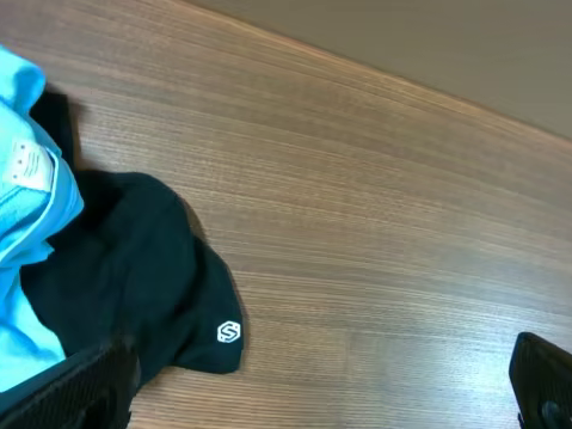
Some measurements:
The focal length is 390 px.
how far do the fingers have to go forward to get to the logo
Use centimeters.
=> 17 centimeters ahead.
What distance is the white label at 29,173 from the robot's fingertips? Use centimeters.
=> Something like 23 centimeters.
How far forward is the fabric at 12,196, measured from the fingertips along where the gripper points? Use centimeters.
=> 14 centimeters from the fingertips.
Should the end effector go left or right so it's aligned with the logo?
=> Pretty sure it's left.
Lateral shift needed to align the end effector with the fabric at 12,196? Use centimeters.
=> About 18 centimeters to the left.
